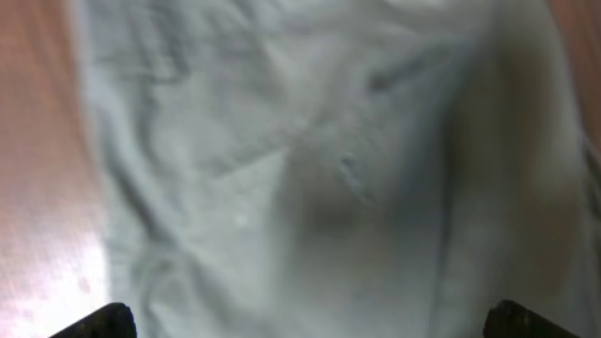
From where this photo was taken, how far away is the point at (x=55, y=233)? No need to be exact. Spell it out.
Thirty-two centimetres.
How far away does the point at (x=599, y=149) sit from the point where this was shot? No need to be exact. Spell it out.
Thirty-eight centimetres.
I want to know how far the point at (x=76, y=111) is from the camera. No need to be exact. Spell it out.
Thirty-three centimetres.
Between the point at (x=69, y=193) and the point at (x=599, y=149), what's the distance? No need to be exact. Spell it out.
Forty-seven centimetres.
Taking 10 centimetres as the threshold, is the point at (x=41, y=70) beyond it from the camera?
Yes.
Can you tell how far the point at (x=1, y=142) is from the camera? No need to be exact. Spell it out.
Thirty-two centimetres.
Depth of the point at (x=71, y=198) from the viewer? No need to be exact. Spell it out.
Thirty-two centimetres.
